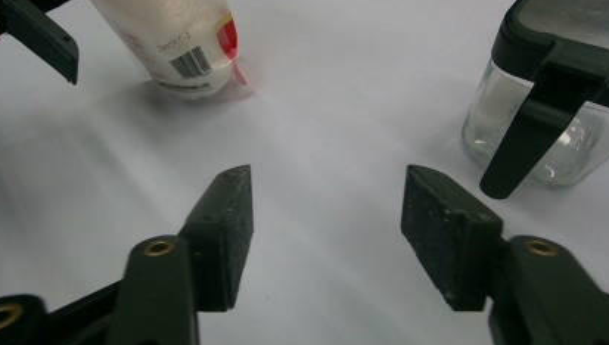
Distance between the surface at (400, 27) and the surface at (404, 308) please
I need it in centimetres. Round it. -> That's roughly 24 cm.
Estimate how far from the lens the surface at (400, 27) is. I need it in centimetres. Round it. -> Estimated at 29 cm.
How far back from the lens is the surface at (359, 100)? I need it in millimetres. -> 249 mm.
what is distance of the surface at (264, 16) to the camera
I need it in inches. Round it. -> Estimated at 13 in.
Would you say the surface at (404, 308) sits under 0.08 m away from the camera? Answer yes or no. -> No
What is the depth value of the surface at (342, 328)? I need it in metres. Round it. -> Roughly 0.16 m from the viewpoint.
